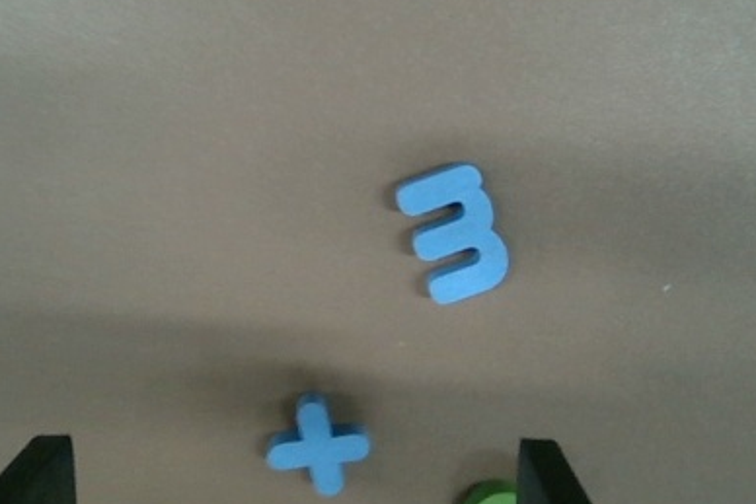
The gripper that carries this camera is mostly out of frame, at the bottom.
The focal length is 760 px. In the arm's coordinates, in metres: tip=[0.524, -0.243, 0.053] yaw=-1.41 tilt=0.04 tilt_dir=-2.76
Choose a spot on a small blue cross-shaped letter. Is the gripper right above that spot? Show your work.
Small blue cross-shaped letter: pixel (322, 446)
Going straight down, the gripper lands at: (307, 380)
Error right in the picture ~ 0.004 m
Error up in the picture ~ -0.018 m
Picture right, in the arm's axes = (cos(yaw), sin(yaw)) = (cos(-1.41), sin(-1.41)) = (0.160, -0.987)
Picture up, in the arm's axes = (-sin(yaw), cos(yaw)) = (0.987, 0.160)
Move = error right * picture right + error up * picture up = 0.004 * (0.160, -0.987) + (-0.018) * (0.987, 0.160) = (-0.017, -0.007) m
New position = tip + move = (0.524, -0.243) + (-0.017, -0.007) = (0.507, -0.250) m
Length of the move = sqrt((-0.017)**2 + (-0.007)**2) = 0.018 m
Lined up (within 0.02 m)? 0.018 < 0.02, so yes
